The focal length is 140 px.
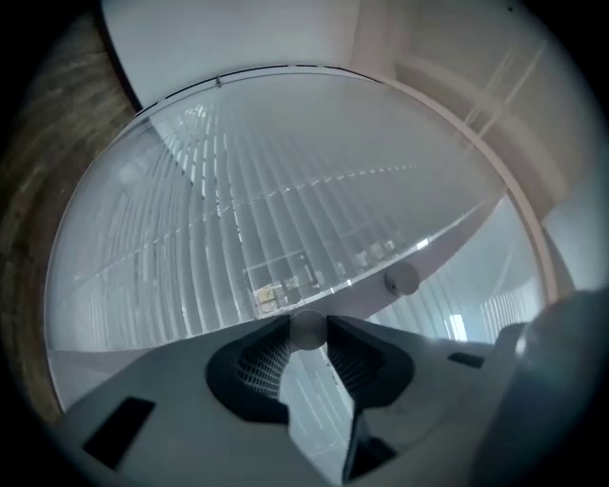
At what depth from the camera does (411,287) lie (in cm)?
10.9

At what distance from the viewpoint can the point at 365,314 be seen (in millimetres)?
115

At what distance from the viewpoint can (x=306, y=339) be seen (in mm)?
105

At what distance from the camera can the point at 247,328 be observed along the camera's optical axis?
7.2 cm

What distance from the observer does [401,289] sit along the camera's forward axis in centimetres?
10.9

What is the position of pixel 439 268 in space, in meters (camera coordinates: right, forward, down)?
(0.159, 0.134, 0.030)

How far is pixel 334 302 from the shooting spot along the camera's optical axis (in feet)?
0.38

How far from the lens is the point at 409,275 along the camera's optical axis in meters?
0.11

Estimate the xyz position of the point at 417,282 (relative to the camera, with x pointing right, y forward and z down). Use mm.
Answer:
(102, 110, 35)

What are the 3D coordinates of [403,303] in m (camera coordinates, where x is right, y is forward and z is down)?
(0.126, 0.156, 0.078)

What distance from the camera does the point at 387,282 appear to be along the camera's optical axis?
119 millimetres

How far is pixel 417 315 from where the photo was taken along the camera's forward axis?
0.15m
